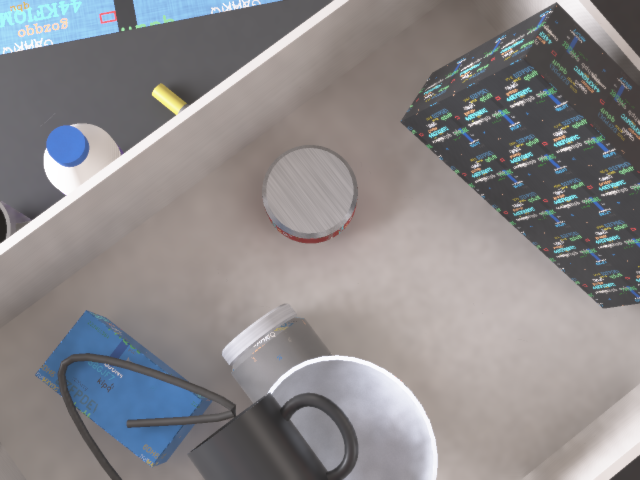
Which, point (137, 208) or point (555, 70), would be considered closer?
point (555, 70)

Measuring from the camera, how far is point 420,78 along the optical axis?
0.895 m

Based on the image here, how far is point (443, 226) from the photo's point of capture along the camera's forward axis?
0.871m

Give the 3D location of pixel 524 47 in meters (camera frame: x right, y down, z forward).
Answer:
(0.140, -0.131, 0.652)

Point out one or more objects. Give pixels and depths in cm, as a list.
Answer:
- bowl [372, 414]: 74.5 cm
- box [122, 388]: 77.6 cm

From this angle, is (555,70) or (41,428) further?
(41,428)

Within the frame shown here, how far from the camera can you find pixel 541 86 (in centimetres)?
65.2

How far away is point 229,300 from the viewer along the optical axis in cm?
86.1

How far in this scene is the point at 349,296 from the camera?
86.1 cm

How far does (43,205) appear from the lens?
880 millimetres

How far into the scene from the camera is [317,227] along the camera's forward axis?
0.836 metres

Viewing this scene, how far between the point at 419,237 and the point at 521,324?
120 millimetres

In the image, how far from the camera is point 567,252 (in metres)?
0.800

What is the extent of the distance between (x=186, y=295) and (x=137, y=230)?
7.5 centimetres

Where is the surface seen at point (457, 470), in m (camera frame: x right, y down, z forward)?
(0.120, 0.201, 0.836)

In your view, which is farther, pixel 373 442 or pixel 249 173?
pixel 249 173

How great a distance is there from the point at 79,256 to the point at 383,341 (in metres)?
0.278

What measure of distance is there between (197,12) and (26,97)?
31.69 inches
